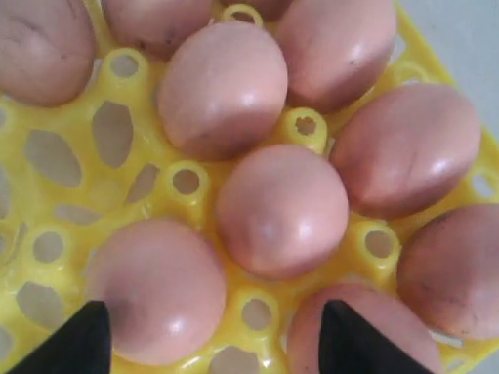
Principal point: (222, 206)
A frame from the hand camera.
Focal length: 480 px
(1) What move, in inches along the camera axes (x right, y down, z forward), would bring the gripper's fingertips exactly to the brown egg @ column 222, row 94?
Solution: [0.0, -2.6, 1.1]
